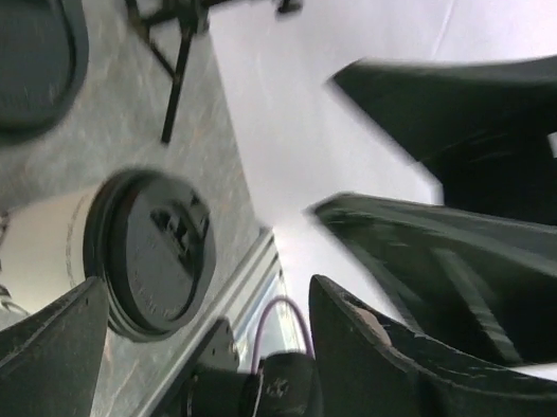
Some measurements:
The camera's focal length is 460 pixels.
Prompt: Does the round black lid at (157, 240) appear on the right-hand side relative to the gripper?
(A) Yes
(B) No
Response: (B)

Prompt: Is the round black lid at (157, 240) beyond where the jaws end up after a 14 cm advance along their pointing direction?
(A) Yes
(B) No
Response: (B)

